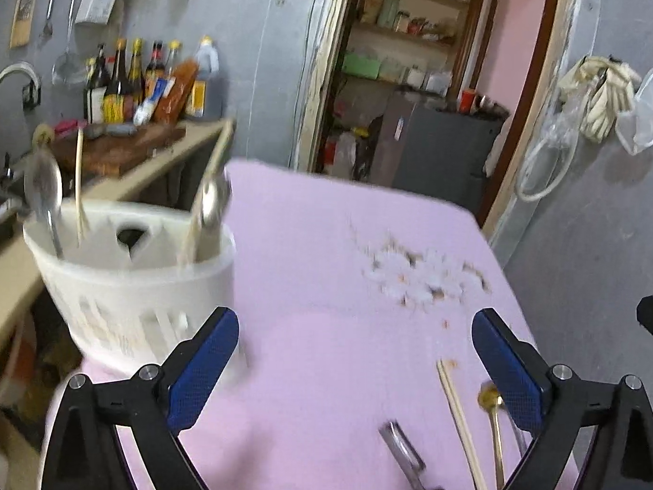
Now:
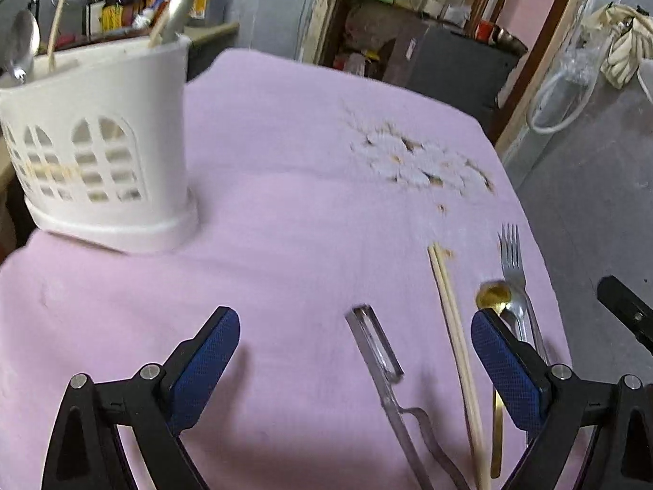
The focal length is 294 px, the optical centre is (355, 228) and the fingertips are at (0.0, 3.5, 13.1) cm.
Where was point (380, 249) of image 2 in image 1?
[398, 373]
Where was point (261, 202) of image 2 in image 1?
[293, 343]
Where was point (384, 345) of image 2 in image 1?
[409, 447]
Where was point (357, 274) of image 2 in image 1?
[382, 397]
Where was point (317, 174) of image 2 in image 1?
[335, 307]
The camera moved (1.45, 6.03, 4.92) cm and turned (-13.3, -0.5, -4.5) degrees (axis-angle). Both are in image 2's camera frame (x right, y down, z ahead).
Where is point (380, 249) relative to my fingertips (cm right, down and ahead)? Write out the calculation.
In image 1: (398, 373)
Lens distortion: too large to triangulate
Estimated depth ≈ 21.9 cm
Right of the camera = (x - centre x) * depth / focal length = (380 - 355) * 21.9 / 294 = 1.9 cm
Down from the camera = (y - centre y) * depth / focal length = (249 - 228) * 21.9 / 294 = 1.6 cm
From the fingertips = (right, down, depth) - fingertips = (1.9, 1.6, 21.9) - (0.0, 3.5, 13.1) = (1.9, -1.9, 8.8) cm
Between the fingers? no
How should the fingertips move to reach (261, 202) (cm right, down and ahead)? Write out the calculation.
In image 1: (293, 343)
Lens distortion: too large to triangulate
Estimated depth ≈ 22.1 cm
Right of the camera ≈ -7.3 cm
Down from the camera ≈ -2.0 cm
From the fingertips = (right, down, depth) - fingertips = (-7.3, -2.0, 22.1) - (0.0, 3.5, 13.1) = (-7.3, -5.5, 9.0) cm
Between the fingers? no
